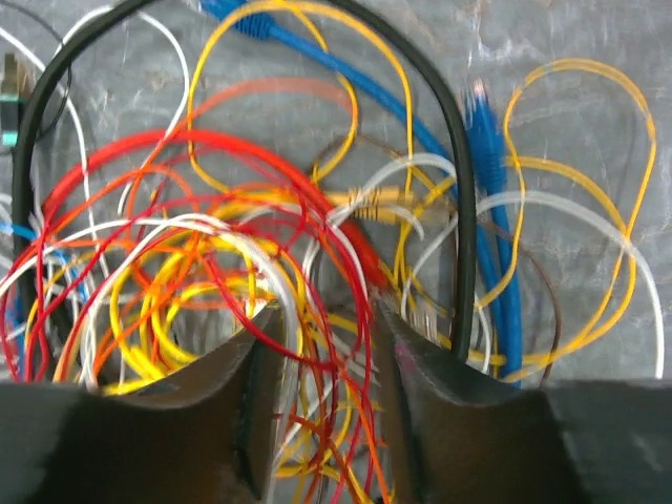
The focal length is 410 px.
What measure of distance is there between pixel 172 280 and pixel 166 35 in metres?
0.120

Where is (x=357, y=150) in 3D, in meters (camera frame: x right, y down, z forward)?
(0.011, -0.046, 0.185)

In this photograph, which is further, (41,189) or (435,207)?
(41,189)

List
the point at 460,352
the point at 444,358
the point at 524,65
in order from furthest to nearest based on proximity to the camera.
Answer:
the point at 524,65, the point at 460,352, the point at 444,358

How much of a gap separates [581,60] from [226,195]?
0.552 feet

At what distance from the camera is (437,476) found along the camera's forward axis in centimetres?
6.3

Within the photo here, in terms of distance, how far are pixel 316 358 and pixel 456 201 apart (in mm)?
88

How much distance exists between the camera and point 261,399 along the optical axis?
0.096m

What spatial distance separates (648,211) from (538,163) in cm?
5.0

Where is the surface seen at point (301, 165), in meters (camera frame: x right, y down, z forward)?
(-0.015, -0.040, 0.188)

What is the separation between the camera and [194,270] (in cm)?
18.4

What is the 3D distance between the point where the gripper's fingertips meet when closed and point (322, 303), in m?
0.032

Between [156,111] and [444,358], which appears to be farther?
[156,111]

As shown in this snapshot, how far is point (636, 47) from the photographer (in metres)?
0.175

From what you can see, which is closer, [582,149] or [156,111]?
[582,149]

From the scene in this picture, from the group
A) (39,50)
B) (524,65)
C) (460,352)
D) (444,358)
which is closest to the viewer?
(444,358)

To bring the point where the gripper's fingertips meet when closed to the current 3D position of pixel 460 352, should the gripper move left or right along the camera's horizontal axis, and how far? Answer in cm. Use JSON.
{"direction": "right", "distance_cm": 5.1}

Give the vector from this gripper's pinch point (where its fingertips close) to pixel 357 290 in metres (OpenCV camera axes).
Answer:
(0.012, -0.005, 0.023)

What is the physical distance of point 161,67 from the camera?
19.9cm

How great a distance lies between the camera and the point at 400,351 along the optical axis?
0.314 feet

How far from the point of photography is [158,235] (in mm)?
186

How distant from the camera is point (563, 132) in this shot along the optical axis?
0.177 meters

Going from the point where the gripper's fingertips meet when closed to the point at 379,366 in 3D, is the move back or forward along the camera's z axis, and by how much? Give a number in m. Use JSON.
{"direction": "back", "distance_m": 0.025}

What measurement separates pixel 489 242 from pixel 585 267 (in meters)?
0.044

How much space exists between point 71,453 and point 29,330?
189 millimetres

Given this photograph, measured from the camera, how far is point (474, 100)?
168 mm

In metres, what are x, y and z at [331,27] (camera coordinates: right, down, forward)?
(-0.001, -0.103, 0.187)
